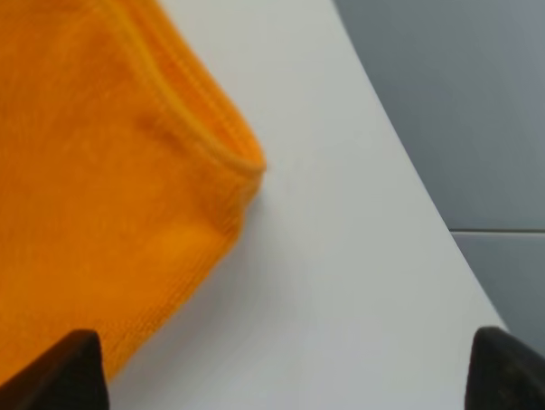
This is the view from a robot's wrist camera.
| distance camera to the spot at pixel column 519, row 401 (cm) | 9.6 |
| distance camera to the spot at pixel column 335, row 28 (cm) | 28.1 |
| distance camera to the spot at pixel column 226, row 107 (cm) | 23.3 |
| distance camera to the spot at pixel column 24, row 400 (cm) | 8.8 |
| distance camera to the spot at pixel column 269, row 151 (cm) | 26.0 |
